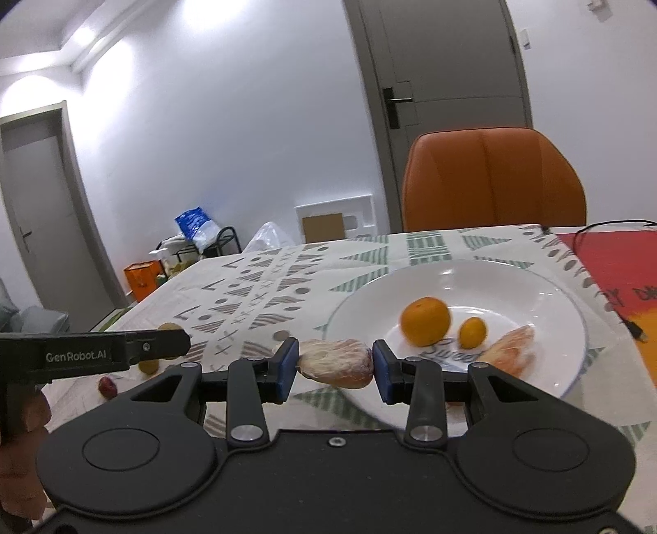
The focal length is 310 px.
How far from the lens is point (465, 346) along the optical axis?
22.7 centimetres

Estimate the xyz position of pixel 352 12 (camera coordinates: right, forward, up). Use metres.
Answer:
(0.080, 1.208, 1.388)

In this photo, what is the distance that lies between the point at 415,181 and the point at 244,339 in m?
0.507

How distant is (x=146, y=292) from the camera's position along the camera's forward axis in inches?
88.53

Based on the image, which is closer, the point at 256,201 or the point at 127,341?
the point at 127,341

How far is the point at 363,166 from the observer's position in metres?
1.612

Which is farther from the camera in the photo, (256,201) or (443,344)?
(256,201)

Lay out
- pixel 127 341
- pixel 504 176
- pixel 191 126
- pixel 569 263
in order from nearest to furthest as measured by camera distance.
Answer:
1. pixel 127 341
2. pixel 569 263
3. pixel 504 176
4. pixel 191 126

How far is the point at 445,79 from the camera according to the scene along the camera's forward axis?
4.245 ft

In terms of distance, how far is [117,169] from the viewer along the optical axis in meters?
1.939

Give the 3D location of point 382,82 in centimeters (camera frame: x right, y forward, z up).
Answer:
(23.7, 137.4, 99.0)

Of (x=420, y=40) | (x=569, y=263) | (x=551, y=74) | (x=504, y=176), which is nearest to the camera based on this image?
(x=569, y=263)

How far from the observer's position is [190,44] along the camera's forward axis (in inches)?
55.45

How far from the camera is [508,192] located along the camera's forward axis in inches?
25.78

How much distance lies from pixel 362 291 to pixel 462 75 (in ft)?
5.099

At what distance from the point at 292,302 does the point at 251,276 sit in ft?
0.473

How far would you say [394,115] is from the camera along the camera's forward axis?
56.92 inches

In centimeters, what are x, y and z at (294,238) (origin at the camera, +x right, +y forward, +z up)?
(-26.5, 186.7, 20.3)

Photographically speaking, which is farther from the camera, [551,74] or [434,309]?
[551,74]

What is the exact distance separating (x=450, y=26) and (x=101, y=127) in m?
2.669

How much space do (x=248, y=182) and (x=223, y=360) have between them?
1.692 meters

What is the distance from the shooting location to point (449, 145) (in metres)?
0.661

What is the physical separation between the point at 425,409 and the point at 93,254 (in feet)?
9.897
